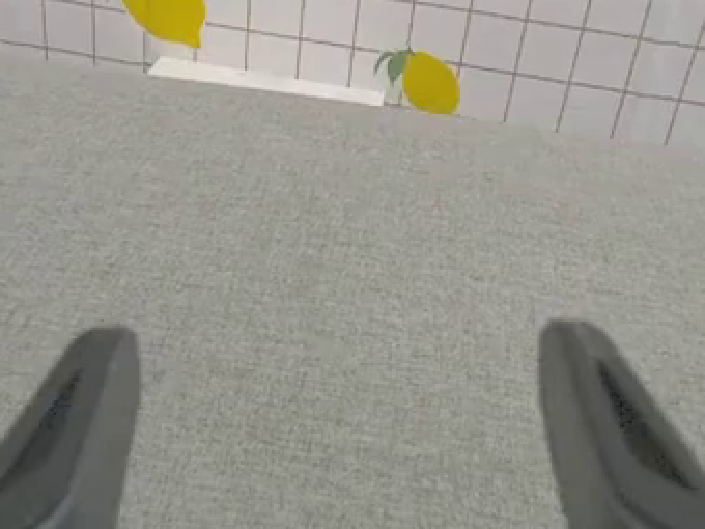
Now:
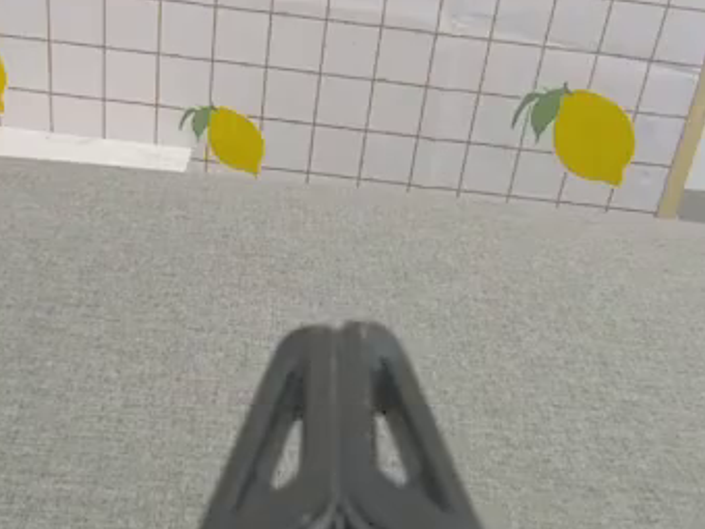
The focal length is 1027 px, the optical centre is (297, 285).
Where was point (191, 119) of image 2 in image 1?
[387, 62]
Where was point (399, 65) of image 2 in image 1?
[612, 14]
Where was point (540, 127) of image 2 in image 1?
out of view
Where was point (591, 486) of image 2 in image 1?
out of view
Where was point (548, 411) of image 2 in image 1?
out of view
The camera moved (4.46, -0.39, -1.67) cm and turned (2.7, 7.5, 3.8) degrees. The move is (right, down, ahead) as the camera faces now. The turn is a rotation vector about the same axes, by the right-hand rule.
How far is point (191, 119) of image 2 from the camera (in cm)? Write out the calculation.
Match in image 1: (387, 62)
Lens distortion: small
With the camera's turn undone = (387, 62) rotated by (-2.7, -7.5, -3.8) degrees = (239, 112)
Parallax in x = 239 - 191 = 48 px
Pixels from centre = 239 - 297 = -58 px
Depth = (focal length · move right - pixels from centre · move ahead) / parallax = (1027 · 4.46 - (-58) · (-1.67)) / 48 = (4580.42 - 96.86) / 48 = 4483.56 / 48 = 93.4 cm
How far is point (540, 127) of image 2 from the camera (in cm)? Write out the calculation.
Match in image 1: out of view, so can't triangulate
Estimated depth ≈ 91.0 cm
